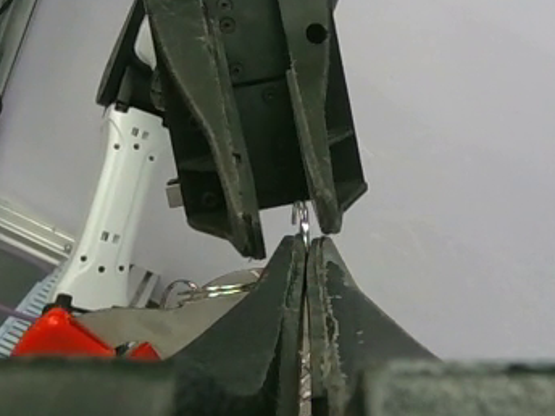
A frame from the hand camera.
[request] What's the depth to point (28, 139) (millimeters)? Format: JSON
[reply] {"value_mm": 843}
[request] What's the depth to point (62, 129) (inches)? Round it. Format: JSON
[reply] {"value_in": 33}
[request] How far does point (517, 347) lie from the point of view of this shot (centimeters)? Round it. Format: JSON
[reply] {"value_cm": 87}
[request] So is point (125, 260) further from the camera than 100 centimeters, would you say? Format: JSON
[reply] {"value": false}
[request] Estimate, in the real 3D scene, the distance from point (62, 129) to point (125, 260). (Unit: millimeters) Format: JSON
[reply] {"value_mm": 332}
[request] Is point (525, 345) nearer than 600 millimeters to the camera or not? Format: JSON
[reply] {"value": false}
